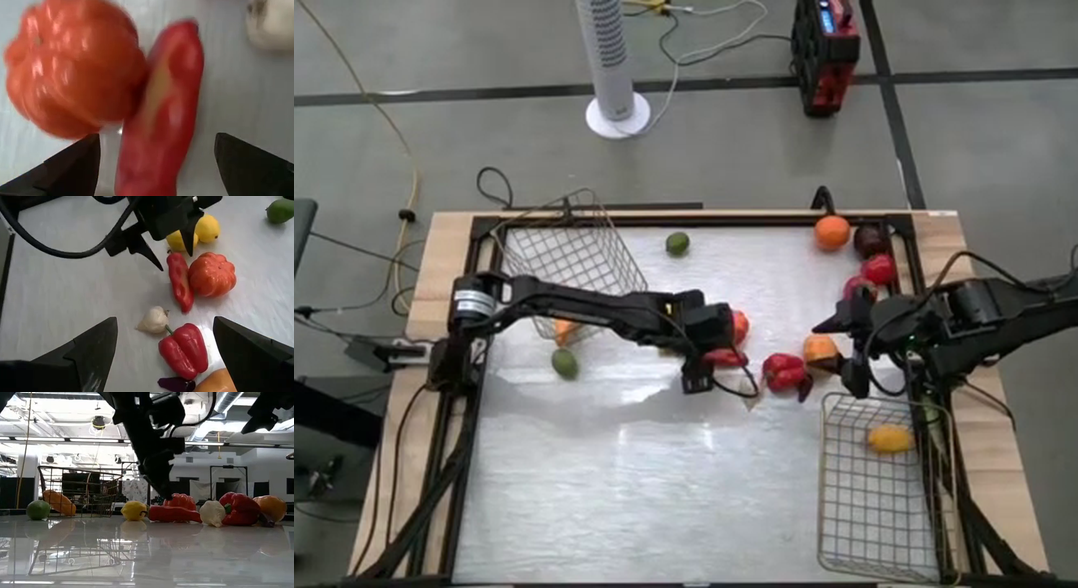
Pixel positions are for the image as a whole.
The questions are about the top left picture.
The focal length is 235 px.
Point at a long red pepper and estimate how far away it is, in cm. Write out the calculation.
Pixel: (163, 116)
Opposite edges: (139, 108), (194, 124)
Size in the image = sqrt((194 - 139)**2 + (124 - 108)**2) = 57 px
Actual size ~ 3.1 cm
Depth = focal length * actual size / size in the image = 235 * 3.1 / 57 = 12.8 cm
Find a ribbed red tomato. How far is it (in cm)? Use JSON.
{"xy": [72, 73], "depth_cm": 9.7}
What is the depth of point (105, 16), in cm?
10.6
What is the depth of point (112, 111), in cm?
11.0
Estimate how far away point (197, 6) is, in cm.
16.4
